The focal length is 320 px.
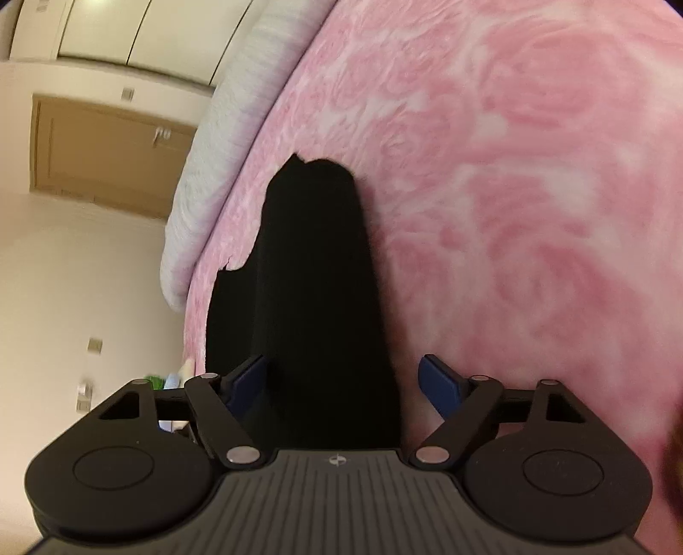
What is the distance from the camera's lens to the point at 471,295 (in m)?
0.131

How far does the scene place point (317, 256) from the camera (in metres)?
0.184

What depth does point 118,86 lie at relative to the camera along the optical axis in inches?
54.76

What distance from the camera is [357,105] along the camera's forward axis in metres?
0.303

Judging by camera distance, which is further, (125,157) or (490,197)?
(125,157)

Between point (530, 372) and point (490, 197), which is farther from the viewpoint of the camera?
point (490, 197)

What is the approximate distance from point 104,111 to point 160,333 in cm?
164.8

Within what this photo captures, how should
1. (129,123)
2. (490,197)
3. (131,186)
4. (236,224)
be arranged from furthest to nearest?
1. (131,186)
2. (129,123)
3. (236,224)
4. (490,197)

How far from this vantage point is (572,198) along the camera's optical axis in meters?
0.094

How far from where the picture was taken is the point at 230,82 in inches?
29.39

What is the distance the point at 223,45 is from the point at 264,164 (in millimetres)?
1650

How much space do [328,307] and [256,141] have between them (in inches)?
28.47

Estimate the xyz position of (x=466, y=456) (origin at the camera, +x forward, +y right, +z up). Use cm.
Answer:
(5.9, 2.8, -3.7)

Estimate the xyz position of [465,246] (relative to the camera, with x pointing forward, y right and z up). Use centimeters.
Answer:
(14.1, 5.9, 2.0)

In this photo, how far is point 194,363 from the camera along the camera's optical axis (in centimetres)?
77.5

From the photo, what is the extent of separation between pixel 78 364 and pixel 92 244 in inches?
40.78

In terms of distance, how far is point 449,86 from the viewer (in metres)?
0.175

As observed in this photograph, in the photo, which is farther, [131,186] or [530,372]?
[131,186]

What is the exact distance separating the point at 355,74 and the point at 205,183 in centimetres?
67.0

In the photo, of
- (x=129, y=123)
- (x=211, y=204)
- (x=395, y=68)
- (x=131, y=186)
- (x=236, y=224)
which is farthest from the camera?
(x=131, y=186)

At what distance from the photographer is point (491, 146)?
0.135 metres

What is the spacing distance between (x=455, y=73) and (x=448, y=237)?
0.411 feet

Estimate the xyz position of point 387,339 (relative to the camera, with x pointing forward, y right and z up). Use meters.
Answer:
(0.175, 0.026, -0.028)
